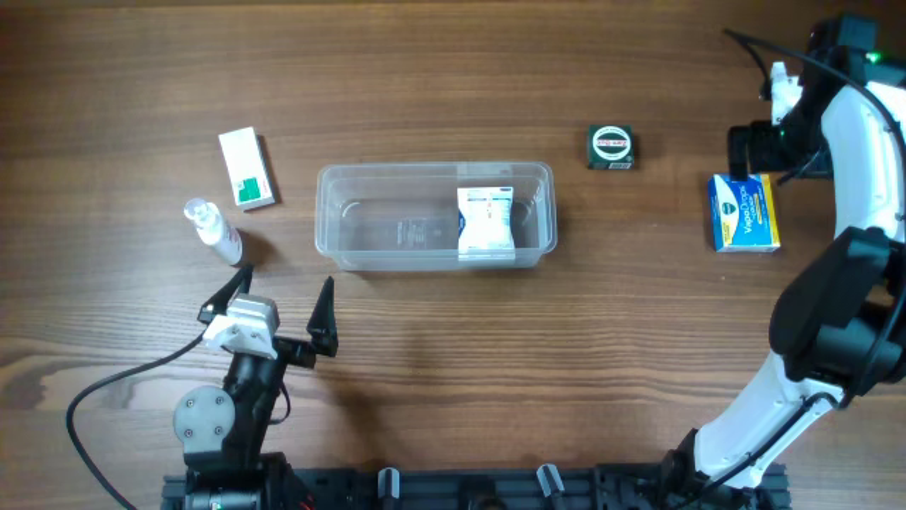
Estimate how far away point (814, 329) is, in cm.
49.9
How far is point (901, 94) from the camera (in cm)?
56.9
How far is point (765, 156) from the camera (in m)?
0.769
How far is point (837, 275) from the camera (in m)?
0.476
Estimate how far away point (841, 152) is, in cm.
57.1
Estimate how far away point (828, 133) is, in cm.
59.8
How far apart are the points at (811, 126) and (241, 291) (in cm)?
64.5
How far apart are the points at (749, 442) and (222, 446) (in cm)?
49.1
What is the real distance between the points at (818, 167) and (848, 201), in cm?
25.1
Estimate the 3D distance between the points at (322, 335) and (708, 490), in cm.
44.0
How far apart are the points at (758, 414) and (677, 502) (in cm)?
20.2
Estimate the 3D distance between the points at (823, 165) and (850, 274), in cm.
33.7
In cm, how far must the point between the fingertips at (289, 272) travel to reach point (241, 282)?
5.8
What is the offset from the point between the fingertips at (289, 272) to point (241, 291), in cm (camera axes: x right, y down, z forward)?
-5.6, 2.1, 0.2
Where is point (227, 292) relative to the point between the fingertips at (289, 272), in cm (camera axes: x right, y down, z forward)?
-6.0, 2.1, -3.3
